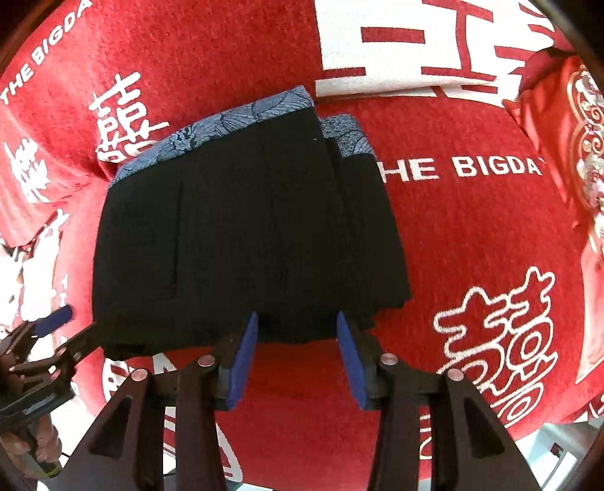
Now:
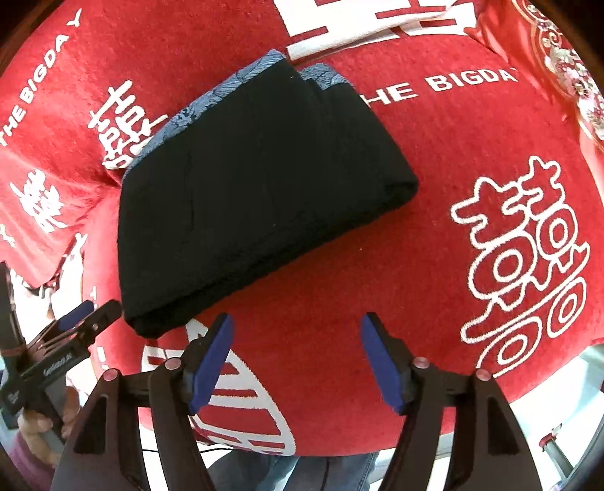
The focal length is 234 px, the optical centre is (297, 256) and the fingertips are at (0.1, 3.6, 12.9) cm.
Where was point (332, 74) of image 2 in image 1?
[357, 136]
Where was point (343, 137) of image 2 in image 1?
[353, 225]
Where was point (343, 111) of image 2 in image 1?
[359, 195]
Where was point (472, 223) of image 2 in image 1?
[450, 333]
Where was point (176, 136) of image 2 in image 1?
[171, 160]
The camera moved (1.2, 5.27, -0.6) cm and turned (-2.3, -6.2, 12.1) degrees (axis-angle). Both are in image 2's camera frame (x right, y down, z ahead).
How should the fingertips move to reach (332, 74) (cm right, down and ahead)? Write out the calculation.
In image 1: (357, 136)
Lens distortion: too large to triangulate
Depth ≈ 16.2 cm
Right of the camera ≈ 3.2 cm
Down from the camera ≈ -16.5 cm
Offset = (right, down, depth) - fingertips = (3.2, -16.5, 16.2) - (0.1, 3.6, 12.9) = (3.1, -20.1, 3.3) cm
Is that point where the fingertips would close? no
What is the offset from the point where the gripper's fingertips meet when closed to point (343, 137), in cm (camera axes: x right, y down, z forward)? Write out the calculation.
In image 1: (353, 225)
Lens distortion: too large to triangulate
Depth ≈ 14.3 cm
Right of the camera ≈ 3.1 cm
Down from the camera ≈ -8.1 cm
Offset = (right, down, depth) - fingertips = (3.1, -8.1, 14.3) - (0.1, 3.6, 12.9) = (3.0, -11.7, 1.4) cm
Is that point where the fingertips would close? no
